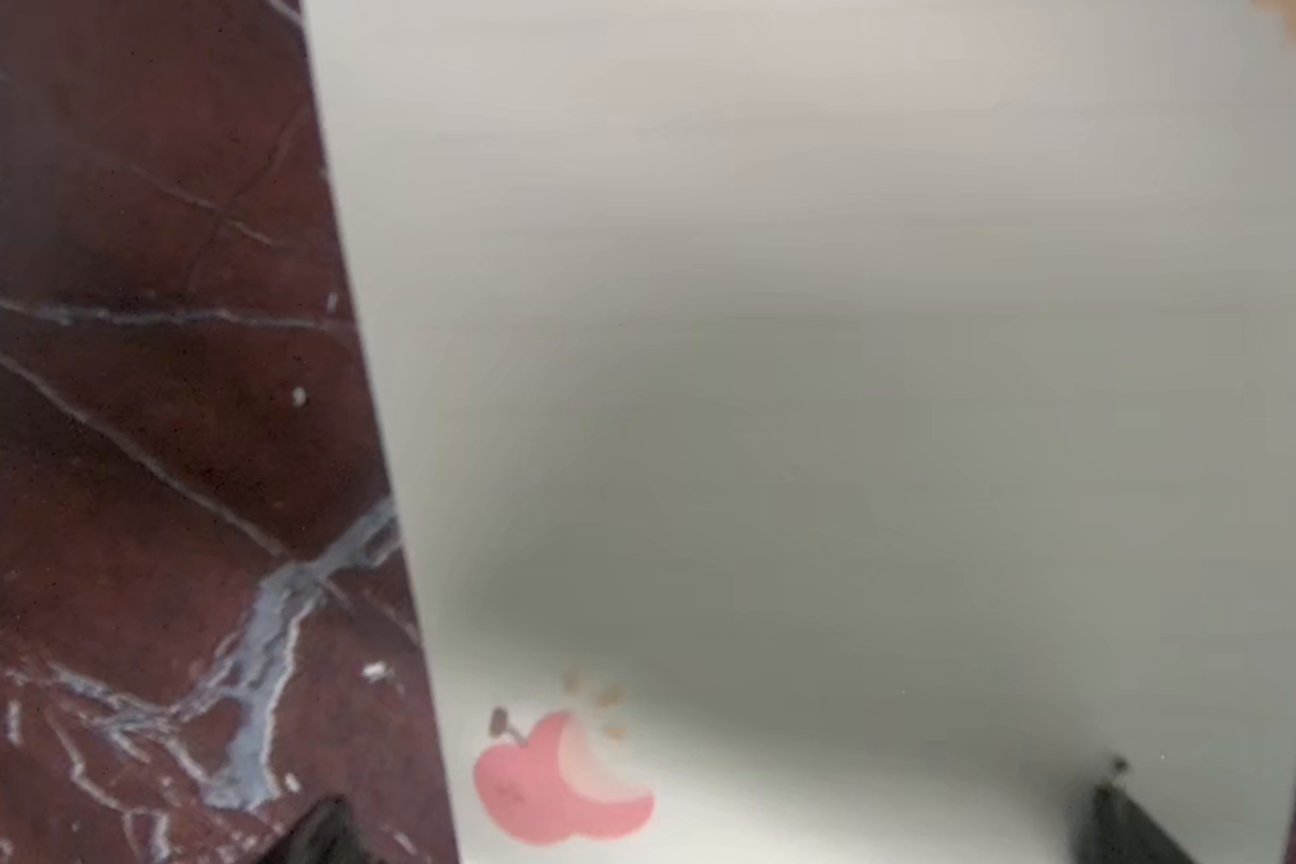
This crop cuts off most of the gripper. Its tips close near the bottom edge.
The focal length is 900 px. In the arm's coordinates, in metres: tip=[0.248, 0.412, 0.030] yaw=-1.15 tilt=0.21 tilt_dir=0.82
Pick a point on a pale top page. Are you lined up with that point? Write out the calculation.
Pale top page: at (881, 93)
Spot straight below the gripper: (729, 735)
Gap right in the image ≈ 0.013 m
Gap up in the image ≈ 0.072 m
Image right, in the arm's axes = (cos(yaw), sin(yaw)) = (cos(-1.15), sin(-1.15)) = (0.408, -0.913)
Image up, in the arm's axes = (-sin(yaw), cos(yaw)) = (0.913, 0.408)
Move = gap right × image right + gap up × image up = 0.013 × (0.408, -0.913) + 0.072 × (0.913, 0.408) = (0.071, 0.018) m
Target = tip + move = (0.248, 0.412) + (0.071, 0.018) = (0.319, 0.430) m
Length of the move = √(0.071² + 0.018²) = 0.073 m
Lined up (within 0.02 m)? 0.073 ≥ 0.02, so no
